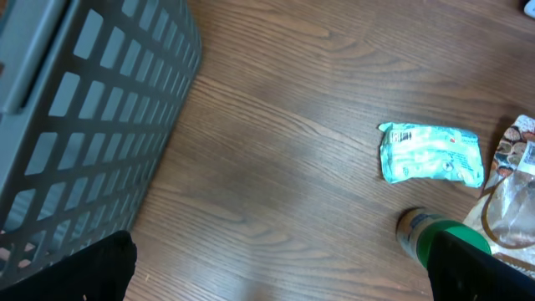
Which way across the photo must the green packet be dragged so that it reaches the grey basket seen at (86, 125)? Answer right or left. left
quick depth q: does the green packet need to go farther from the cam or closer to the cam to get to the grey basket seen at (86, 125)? closer
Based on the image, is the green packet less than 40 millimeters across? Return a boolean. false
